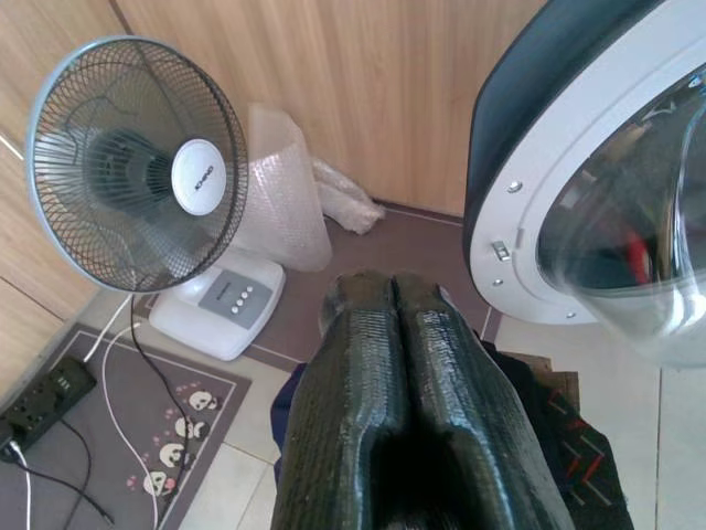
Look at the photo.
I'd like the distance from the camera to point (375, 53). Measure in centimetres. Around 73.5 centimetres
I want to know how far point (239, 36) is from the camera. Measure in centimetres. Around 81.9 centimetres
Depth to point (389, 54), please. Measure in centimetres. Around 72.6 centimetres
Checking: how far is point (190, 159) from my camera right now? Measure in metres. Around 0.563 metres
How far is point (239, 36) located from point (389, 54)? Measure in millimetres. Around 293 millimetres
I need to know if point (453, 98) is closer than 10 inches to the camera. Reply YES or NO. NO
